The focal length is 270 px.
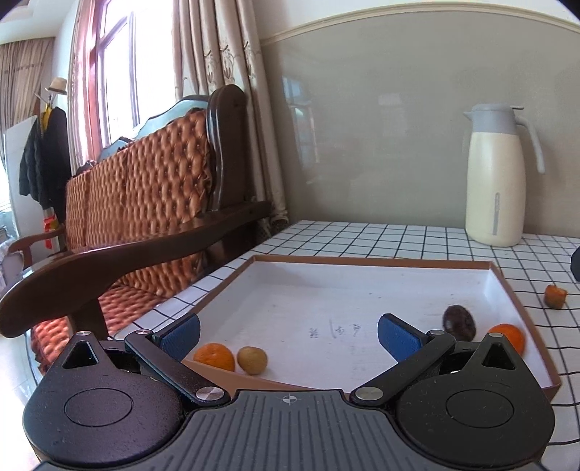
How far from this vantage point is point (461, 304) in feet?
0.910

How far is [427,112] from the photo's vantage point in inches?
20.12

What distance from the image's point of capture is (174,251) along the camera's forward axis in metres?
0.465

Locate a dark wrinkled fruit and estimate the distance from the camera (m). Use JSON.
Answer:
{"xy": [459, 322], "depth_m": 0.208}

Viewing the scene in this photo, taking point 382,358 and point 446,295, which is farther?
point 446,295

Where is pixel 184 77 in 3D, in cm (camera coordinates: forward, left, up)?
(70.6, 34.5, 56.4)

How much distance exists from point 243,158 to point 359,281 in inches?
19.69

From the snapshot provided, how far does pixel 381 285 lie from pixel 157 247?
1.192ft

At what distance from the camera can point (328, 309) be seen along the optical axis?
318 millimetres

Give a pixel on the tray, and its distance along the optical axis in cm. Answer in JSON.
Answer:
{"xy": [502, 279], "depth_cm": 23.9}

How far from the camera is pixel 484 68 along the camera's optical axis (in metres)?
0.389

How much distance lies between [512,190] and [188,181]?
0.736m

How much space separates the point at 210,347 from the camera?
0.222m

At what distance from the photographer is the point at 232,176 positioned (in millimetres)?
664

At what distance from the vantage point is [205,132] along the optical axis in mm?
625

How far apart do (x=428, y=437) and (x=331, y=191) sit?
698mm

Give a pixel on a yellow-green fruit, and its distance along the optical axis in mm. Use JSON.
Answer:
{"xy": [252, 359], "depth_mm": 222}

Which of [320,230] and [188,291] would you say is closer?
[188,291]

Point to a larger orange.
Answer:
[510,335]

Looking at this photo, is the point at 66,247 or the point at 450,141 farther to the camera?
the point at 66,247

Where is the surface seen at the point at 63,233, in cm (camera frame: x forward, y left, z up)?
(147.7, 166.8, 12.2)
